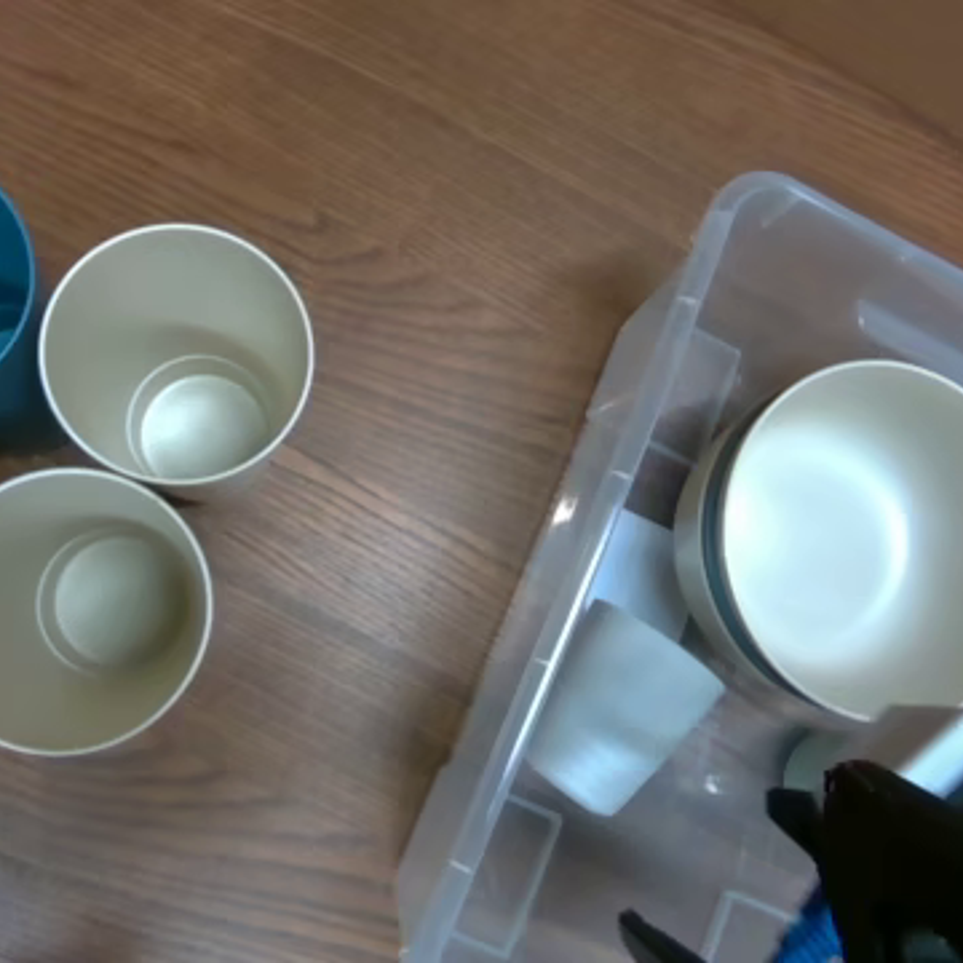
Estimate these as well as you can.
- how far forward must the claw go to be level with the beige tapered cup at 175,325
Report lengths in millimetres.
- Estimated 306 mm.
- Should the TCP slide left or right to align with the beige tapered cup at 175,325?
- The answer is left.
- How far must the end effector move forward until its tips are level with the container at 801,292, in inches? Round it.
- Close to 14 in.
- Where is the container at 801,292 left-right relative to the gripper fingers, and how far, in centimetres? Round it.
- 20 cm right to line up with the container at 801,292.
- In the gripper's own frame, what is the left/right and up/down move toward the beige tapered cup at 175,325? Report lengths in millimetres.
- Aligning the claw with the beige tapered cup at 175,325 in gripper coordinates takes 100 mm left and 34 mm down.
